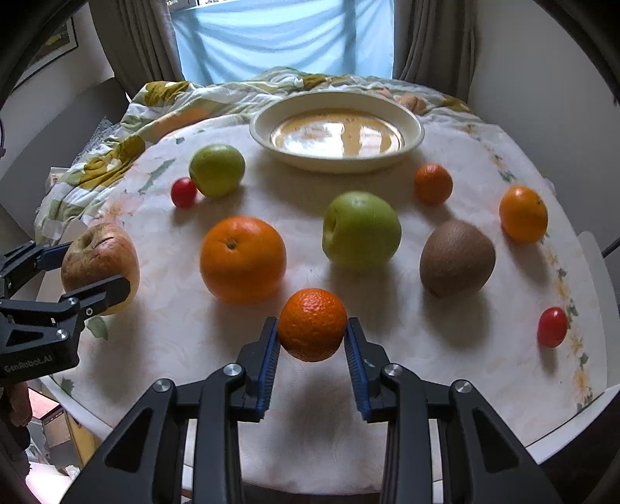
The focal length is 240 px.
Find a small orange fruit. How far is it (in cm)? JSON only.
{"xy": [313, 319], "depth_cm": 10.2}
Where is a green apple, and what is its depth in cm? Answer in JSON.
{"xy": [362, 232], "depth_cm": 13.5}
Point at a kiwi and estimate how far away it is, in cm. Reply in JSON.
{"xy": [457, 261], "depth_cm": 12.7}
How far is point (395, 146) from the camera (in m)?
0.238
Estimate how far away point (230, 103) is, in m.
0.719
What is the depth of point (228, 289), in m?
0.133
